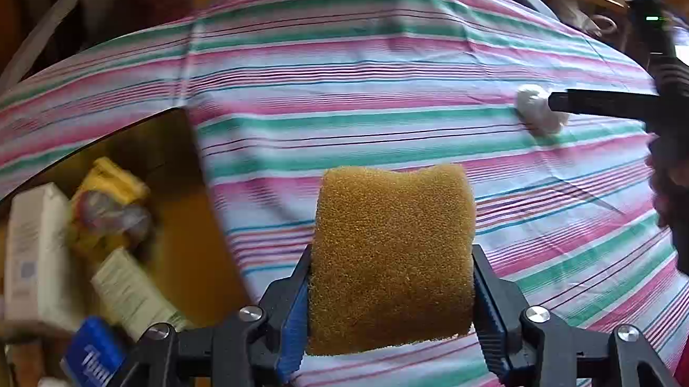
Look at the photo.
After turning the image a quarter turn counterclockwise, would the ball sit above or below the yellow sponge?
Above.
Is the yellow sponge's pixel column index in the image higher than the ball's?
No.
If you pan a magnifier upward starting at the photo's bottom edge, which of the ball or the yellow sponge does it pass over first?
The yellow sponge.
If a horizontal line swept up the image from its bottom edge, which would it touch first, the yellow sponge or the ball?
The yellow sponge.
